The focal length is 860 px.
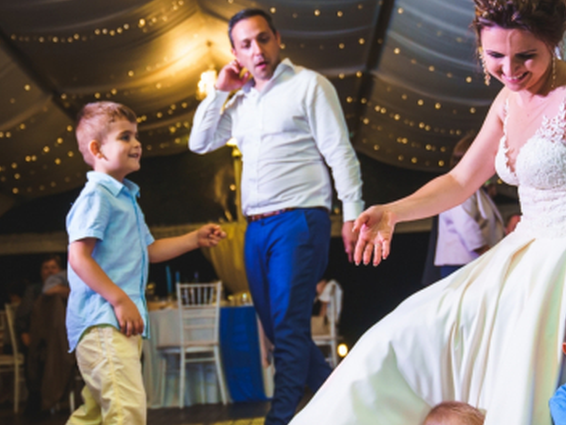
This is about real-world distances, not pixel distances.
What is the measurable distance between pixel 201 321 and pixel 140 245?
4.34m

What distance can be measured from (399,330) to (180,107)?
33.9ft

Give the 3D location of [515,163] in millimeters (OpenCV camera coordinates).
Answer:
(516, -108, 1918)

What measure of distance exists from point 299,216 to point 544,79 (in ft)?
3.91

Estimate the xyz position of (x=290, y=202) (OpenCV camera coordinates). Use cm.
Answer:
(2, -3, 293)

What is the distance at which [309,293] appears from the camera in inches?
116

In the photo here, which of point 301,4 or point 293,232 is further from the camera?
point 301,4

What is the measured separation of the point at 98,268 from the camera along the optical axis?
7.81 ft

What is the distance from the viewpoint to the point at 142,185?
44.4 feet

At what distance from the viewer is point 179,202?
13.9 meters

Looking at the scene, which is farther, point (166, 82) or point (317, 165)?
point (166, 82)

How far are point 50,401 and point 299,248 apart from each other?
4.24m

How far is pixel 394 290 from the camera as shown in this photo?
48.5 ft

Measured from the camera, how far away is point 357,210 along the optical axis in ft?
9.54

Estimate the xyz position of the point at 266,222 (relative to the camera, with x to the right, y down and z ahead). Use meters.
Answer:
(-0.06, 0.04, 2.97)

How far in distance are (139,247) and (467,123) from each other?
8.18 m

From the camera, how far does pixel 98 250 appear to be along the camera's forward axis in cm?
245

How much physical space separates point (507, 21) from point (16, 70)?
25.3ft

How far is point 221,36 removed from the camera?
9.95 metres

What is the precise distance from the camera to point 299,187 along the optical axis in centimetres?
295

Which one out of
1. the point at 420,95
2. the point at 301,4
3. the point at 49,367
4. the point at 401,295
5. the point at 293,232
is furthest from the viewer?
the point at 401,295

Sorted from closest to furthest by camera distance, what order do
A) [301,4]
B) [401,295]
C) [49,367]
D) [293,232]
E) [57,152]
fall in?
1. [293,232]
2. [49,367]
3. [301,4]
4. [57,152]
5. [401,295]

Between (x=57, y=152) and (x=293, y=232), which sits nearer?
(x=293, y=232)
